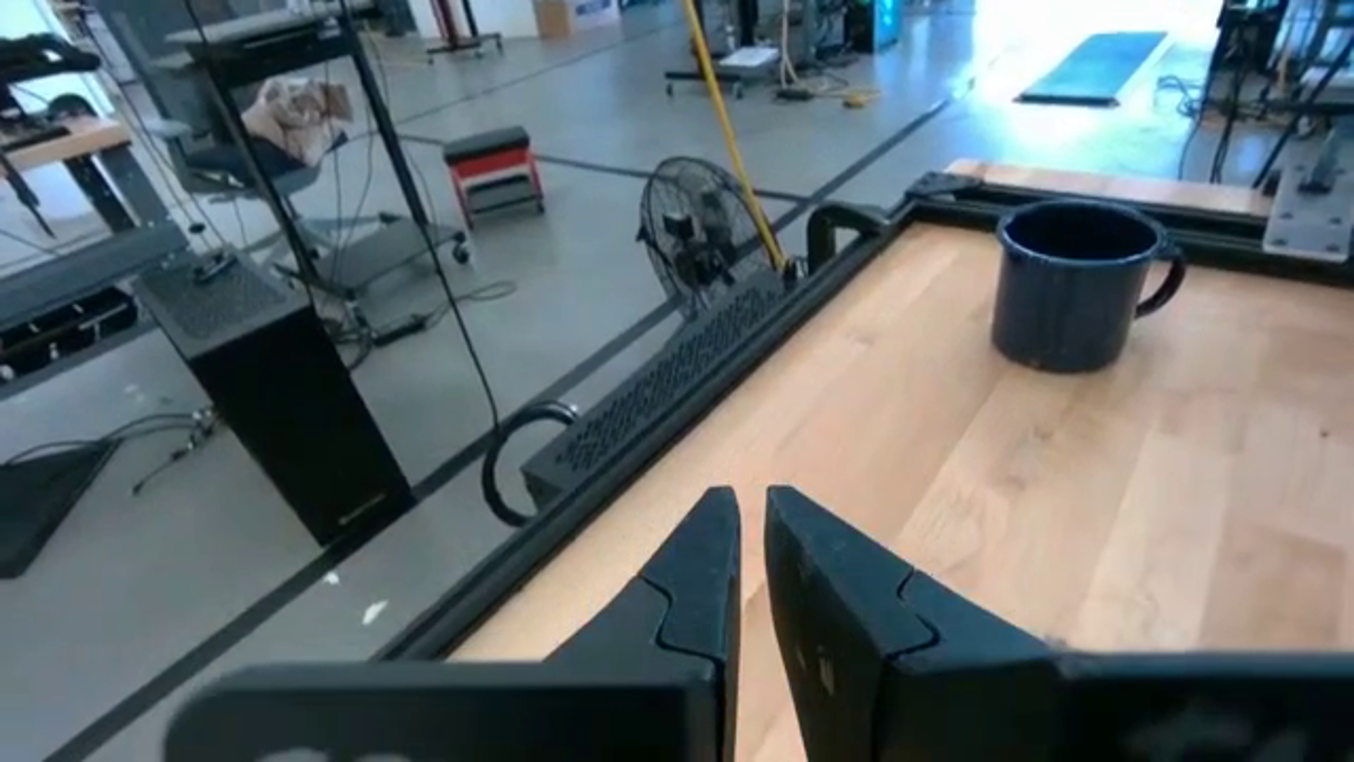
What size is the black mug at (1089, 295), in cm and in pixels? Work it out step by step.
Real size: about 12.2 cm
Edge pixels: (1086, 371), (1093, 201)
Size in pixels = sqrt((1093 - 1086)^2 + (371 - 201)^2) = 170 px
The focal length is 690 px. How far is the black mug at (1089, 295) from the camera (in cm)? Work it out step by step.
Distance = focal length * real size / size in pixels = 690 * 12.2 / 170 = 49.5 cm
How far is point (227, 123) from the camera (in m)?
2.375
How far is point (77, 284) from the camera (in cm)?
225.5
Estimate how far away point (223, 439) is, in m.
2.191
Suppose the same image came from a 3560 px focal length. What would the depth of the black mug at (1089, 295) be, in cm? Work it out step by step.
Distance = focal length * real size / size in pixels = 3560 * 12.2 / 170 = 255.5 cm
